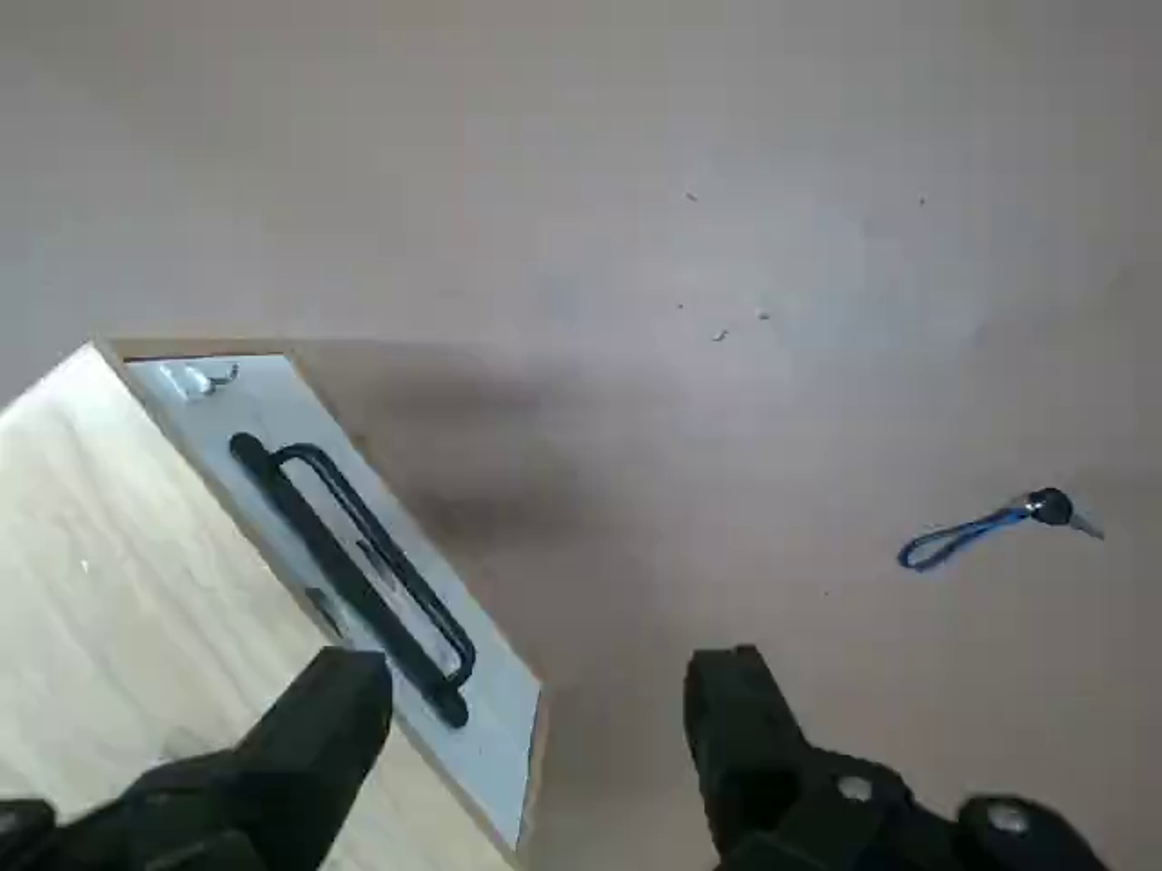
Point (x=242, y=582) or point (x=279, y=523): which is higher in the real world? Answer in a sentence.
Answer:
The one that's higher is point (x=242, y=582).
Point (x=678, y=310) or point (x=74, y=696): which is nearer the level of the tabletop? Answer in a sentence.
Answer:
The one that's lower is point (x=678, y=310).
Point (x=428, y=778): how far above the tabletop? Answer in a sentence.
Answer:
Relative to the tabletop, the height of point (x=428, y=778) is 21.0 centimetres.
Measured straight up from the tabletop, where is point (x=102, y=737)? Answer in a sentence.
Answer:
Measured up from the tabletop, point (x=102, y=737) is at 20.9 centimetres.
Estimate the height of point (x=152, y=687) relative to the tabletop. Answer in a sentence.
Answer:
Point (x=152, y=687) is 20.9 centimetres above the tabletop.
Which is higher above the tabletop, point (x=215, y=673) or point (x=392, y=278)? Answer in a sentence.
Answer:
The one that's higher is point (x=215, y=673).
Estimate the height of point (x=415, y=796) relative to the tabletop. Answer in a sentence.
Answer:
Measured up from the tabletop, point (x=415, y=796) is at 21.1 centimetres.
